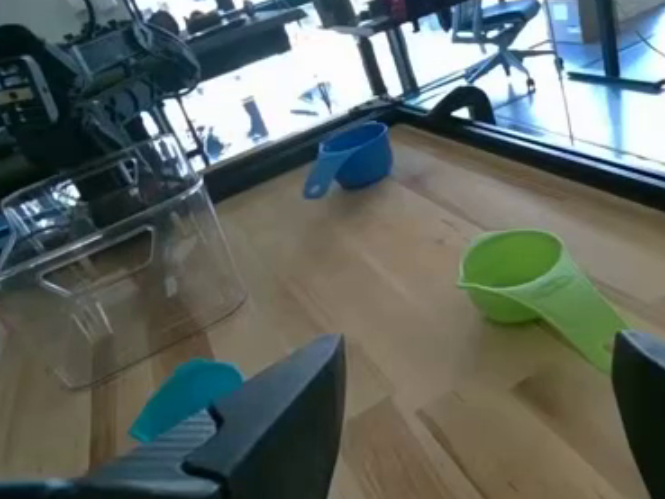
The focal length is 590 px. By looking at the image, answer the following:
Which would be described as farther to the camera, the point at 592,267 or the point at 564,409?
the point at 592,267

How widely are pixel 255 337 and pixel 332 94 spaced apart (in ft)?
9.105

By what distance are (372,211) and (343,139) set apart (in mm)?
120

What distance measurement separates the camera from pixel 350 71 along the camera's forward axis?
10.035 ft

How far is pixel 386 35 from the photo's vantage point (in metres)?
3.039

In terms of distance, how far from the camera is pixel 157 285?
449mm

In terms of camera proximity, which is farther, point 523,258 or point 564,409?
point 523,258

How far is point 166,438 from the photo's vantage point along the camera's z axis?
6.9cm

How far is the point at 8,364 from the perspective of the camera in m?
0.548

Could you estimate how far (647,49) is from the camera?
3.496 m

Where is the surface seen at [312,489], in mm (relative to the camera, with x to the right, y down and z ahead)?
(-3, 34, 85)

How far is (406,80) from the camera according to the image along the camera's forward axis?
3.186 metres

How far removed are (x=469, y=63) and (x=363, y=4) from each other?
1.208 meters

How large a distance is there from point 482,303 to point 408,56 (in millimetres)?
3053

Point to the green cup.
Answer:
(514, 272)

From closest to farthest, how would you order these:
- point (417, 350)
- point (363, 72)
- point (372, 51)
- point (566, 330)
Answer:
1. point (566, 330)
2. point (417, 350)
3. point (372, 51)
4. point (363, 72)

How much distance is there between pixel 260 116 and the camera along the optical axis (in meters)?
2.889

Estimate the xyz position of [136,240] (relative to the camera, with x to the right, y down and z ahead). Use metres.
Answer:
(-0.132, -0.006, 0.427)
